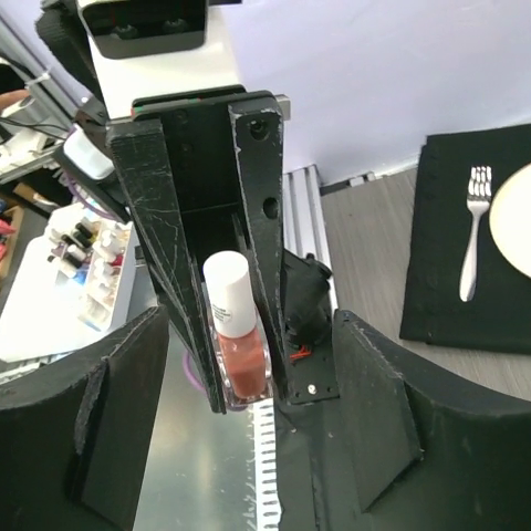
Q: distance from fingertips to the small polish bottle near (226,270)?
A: about 0.7 in
